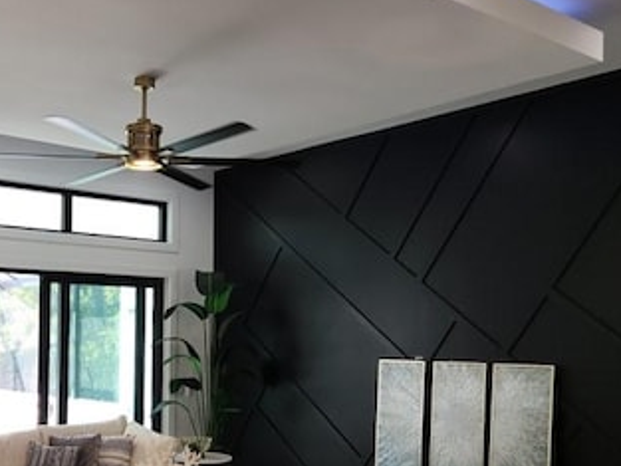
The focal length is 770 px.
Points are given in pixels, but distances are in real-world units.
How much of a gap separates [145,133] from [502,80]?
89.3 inches

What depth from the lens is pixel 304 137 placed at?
6694 millimetres

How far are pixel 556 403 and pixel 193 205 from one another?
444 cm

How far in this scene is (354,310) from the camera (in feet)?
23.8

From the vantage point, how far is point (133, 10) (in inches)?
152

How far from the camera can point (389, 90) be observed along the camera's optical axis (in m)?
5.34

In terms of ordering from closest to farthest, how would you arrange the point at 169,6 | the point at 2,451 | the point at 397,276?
the point at 169,6 → the point at 2,451 → the point at 397,276

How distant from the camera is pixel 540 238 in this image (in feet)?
20.0

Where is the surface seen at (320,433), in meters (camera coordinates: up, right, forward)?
(-1.92, 0.10, 7.34)

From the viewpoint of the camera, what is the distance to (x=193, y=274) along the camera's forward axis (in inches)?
335

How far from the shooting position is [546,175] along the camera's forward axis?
241 inches

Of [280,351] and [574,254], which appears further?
[280,351]

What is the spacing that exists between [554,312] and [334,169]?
8.37 ft

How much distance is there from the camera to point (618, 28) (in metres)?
5.08

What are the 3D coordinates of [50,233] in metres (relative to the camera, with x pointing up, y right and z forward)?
(0.01, -2.50, 7.24)

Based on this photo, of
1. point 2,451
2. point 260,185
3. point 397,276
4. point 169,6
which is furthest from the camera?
point 260,185

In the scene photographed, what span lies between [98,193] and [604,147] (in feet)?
15.1

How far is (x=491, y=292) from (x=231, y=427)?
335 centimetres

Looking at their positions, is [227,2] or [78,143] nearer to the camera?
[227,2]

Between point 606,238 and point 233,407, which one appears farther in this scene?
point 233,407

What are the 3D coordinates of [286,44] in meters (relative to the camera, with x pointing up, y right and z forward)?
(1.03, -0.15, 4.44)

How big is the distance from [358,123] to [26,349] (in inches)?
146

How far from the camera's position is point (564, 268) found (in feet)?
19.5
